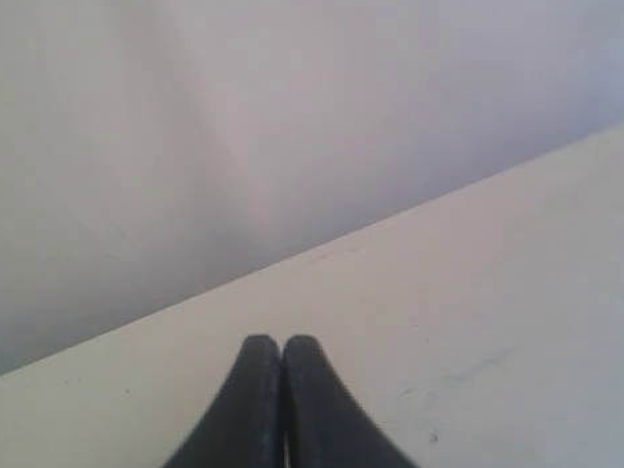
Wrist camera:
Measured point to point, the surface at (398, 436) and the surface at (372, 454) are 0.424 m apart.
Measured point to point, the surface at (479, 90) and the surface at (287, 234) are 0.293 m apart.
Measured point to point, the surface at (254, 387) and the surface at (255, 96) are 0.678 m apart.
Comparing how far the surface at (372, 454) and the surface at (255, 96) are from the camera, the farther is the surface at (255, 96).
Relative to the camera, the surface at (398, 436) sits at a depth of 0.484 m.
